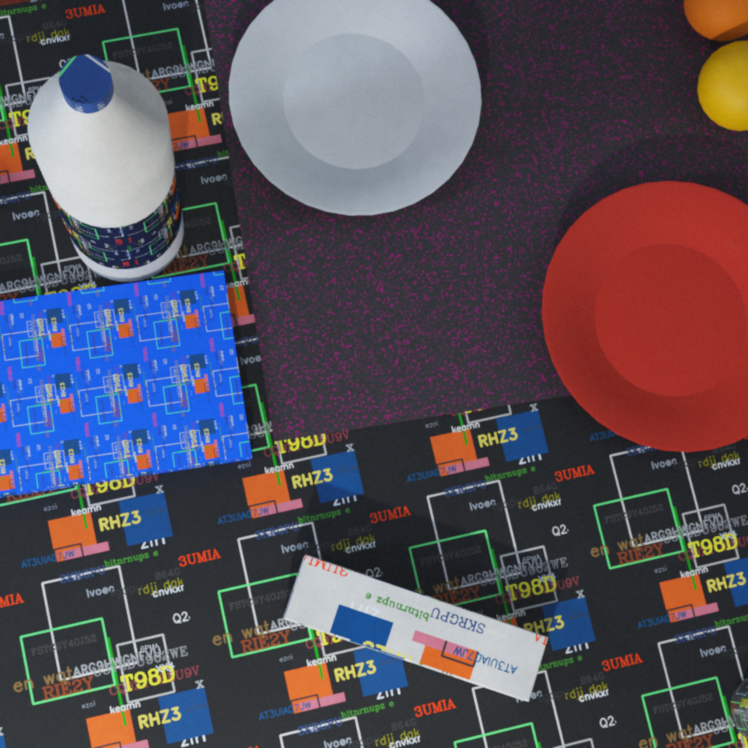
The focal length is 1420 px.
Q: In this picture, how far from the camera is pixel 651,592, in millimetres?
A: About 1108 mm.
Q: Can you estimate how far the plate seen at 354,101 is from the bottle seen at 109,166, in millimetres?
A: About 332 mm.
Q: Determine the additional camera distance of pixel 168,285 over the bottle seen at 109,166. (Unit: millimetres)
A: By about 231 mm.
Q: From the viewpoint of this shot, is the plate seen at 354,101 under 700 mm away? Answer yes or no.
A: no
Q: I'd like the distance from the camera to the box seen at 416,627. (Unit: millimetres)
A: Estimated at 1047 mm.
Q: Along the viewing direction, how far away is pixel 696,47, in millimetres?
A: Close to 1192 mm.
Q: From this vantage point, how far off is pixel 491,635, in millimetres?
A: 1051 mm from the camera.
